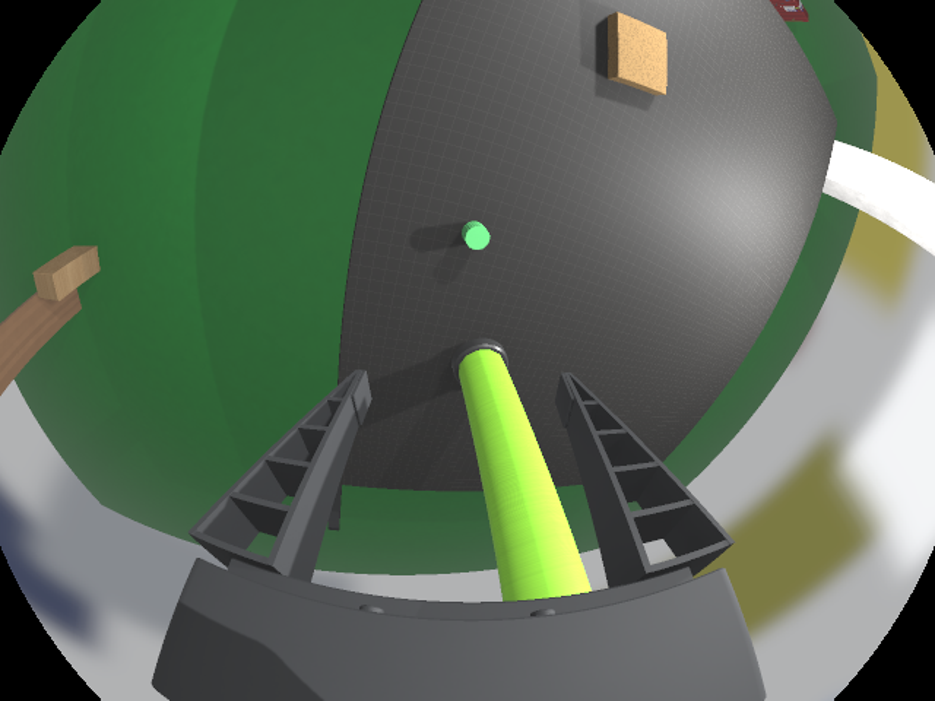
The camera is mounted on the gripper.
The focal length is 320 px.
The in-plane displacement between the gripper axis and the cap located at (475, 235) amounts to 10 millimeters to the right and 17 millimeters up.
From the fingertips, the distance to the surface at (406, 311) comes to 328 millimeters.
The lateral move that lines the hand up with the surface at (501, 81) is 41 millimeters to the right.
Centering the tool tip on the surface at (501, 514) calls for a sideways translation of 33 millimeters to the right.
